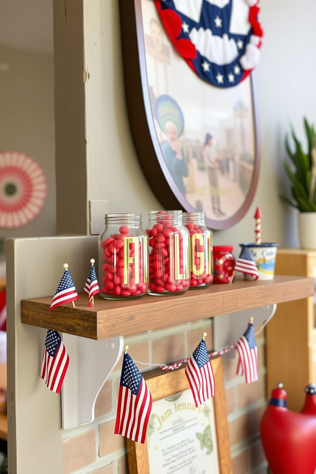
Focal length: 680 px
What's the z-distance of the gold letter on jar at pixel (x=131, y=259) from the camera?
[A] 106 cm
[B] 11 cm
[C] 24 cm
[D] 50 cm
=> A
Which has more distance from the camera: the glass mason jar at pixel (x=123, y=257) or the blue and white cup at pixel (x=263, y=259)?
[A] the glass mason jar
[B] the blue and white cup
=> B
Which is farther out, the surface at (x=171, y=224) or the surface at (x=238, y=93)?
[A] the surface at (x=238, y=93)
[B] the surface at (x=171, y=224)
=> A
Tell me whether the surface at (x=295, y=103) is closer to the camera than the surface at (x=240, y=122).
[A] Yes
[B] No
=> B
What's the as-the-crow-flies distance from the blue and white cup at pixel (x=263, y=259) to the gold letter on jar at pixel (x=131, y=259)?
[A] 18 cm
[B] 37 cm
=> B
